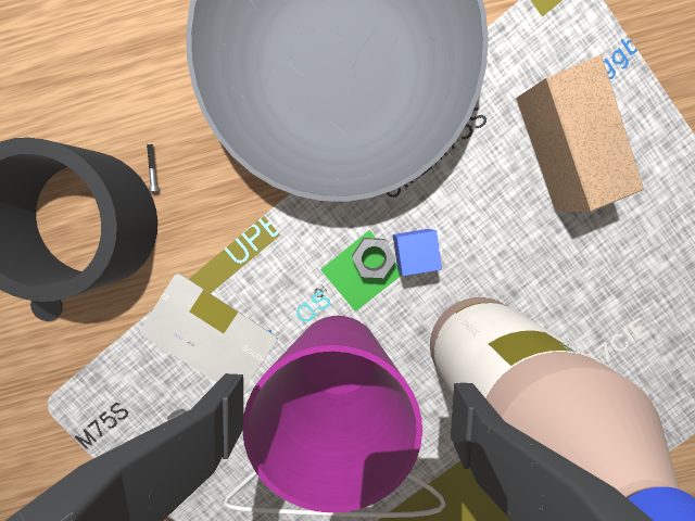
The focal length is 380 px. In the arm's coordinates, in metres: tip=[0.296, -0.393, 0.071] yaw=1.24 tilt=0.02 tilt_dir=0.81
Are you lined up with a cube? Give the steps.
Cube: pixel (417, 252)
Where the gripper would land: (347, 323)
Offset right in the picture ≈ 0.043 m
Offset up in the picture ≈ 0.055 m
Picture right, in the arm's axes = (cos(yaw), sin(yaw)) = (cos(1.24), sin(1.24)) = (0.325, 0.946)
Picture up, in the arm's axes = (-sin(yaw), cos(yaw)) = (-0.946, 0.325)
Move = offset right * picture right + offset up * picture up = 0.043 * (0.325, 0.946) + 0.055 * (-0.946, 0.325) = (-0.038, 0.059) m
Goal = tip + move = (0.296, -0.393) + (-0.038, 0.059) = (0.258, -0.334) m
Distance to move = sqrt((-0.038)^2 + 0.059^2) = 0.070 m
Lined up (within 0.02 m)? 0.070 >= 0.02, so no
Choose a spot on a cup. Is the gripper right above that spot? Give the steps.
Cup: pixel (332, 420)
Where the gripper would land: (347, 323)
Offset right in the picture ≈ -0.008 m
Offset up in the picture ≈ -0.058 m
Picture right, in the arm's axes = (cos(yaw), sin(yaw)) = (cos(1.24), sin(1.24)) = (0.325, 0.946)
Picture up, in the arm's axes = (-sin(yaw), cos(yaw)) = (-0.946, 0.325)
Move = offset right * picture right + offset up * picture up = -0.008 * (0.325, 0.946) + (-0.058) * (-0.946, 0.325) = (0.052, -0.026) m
Goal = tip + move = (0.296, -0.393) + (0.052, -0.026) = (0.348, -0.419) m
Distance to move = sqrt(0.052^2 + (-0.026)^2) = 0.058 m
Lined up (within 0.02 m)? 0.058 >= 0.02, so no
